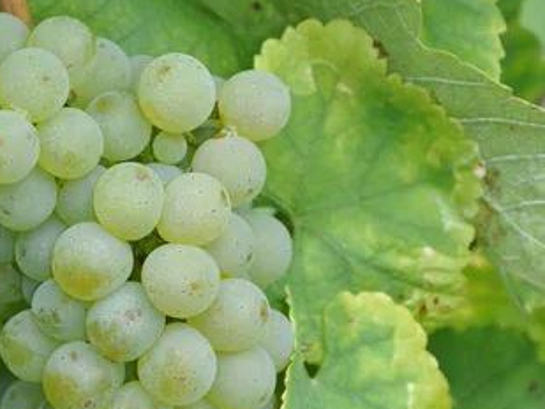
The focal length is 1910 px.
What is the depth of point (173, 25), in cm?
40.1
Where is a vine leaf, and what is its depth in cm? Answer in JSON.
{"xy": [365, 180], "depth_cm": 40.2}
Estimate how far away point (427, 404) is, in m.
0.397
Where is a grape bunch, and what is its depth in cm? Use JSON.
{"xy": [97, 358], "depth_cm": 36.3}
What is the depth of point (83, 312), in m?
0.364
